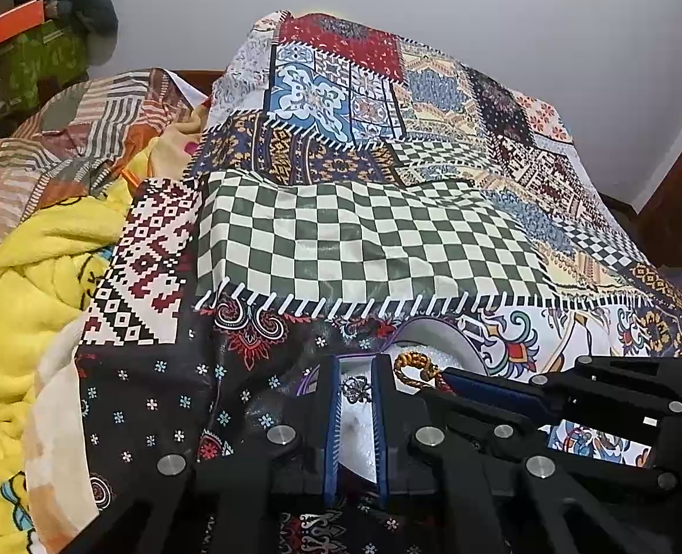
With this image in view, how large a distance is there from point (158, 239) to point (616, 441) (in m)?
0.372

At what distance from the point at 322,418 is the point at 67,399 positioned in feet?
0.568

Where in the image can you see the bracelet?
(413, 367)

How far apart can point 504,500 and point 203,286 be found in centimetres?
18.0

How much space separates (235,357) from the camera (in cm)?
16.5

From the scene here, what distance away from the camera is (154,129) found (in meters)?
0.654

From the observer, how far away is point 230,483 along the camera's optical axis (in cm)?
6.2

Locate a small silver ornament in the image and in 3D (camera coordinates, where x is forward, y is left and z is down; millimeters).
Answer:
(358, 389), at (168, -8, 54)

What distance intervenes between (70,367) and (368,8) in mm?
1412

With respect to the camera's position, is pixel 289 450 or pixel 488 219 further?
pixel 488 219

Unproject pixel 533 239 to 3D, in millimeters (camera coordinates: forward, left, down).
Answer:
(282, -169, -33)

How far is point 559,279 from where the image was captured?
0.827 feet

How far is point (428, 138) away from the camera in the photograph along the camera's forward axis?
0.501 m

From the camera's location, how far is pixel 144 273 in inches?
8.02

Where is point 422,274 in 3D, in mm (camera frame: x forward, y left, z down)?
(224, -52, -2)

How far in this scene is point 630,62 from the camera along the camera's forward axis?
3.478ft

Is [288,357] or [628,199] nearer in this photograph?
[288,357]

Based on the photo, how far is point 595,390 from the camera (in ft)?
0.352

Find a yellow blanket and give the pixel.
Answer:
(25, 309)

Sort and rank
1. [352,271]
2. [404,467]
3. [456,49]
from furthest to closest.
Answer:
[456,49] → [352,271] → [404,467]
